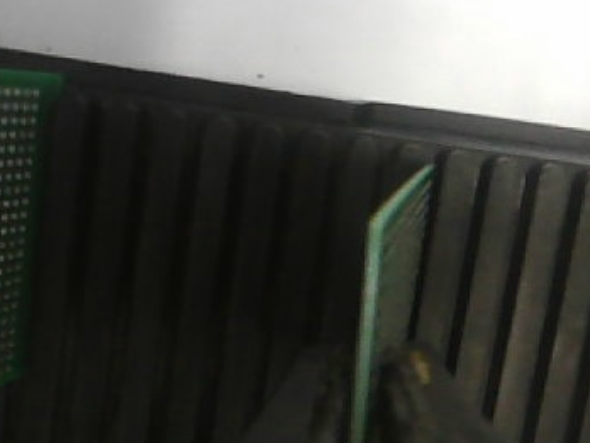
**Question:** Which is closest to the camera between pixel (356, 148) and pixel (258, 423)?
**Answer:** Pixel (258, 423)

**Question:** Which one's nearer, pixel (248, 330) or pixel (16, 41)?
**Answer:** Pixel (248, 330)

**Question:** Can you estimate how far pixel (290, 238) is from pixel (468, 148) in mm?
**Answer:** 39mm

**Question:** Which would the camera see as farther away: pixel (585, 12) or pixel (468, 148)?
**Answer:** Pixel (585, 12)

